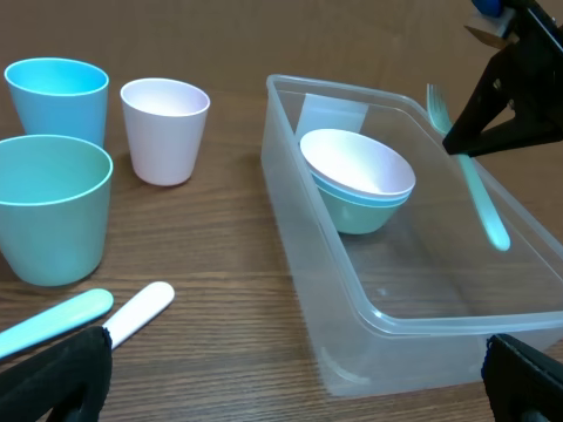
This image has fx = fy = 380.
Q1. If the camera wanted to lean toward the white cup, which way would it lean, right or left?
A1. Left.

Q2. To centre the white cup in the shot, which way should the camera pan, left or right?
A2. Left.

